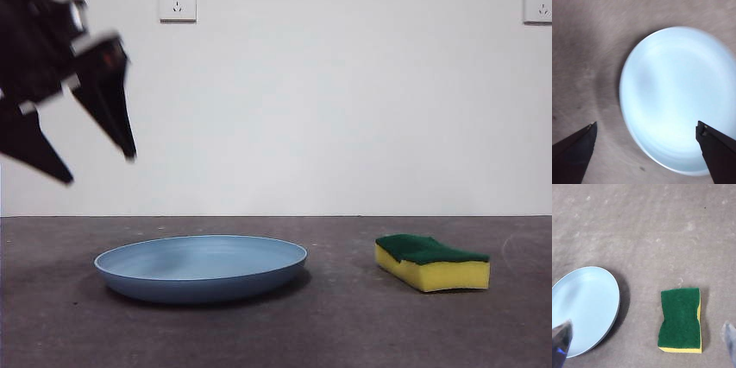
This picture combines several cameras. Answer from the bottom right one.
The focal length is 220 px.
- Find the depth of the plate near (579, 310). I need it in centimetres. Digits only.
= 46.7
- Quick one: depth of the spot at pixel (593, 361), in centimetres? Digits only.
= 40.3
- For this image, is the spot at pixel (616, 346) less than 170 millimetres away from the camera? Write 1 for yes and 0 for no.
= 0
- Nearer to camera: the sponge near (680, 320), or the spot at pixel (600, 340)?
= sponge near (680, 320)
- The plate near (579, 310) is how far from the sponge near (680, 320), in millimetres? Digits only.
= 231
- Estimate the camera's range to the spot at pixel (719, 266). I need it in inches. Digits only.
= 15.7
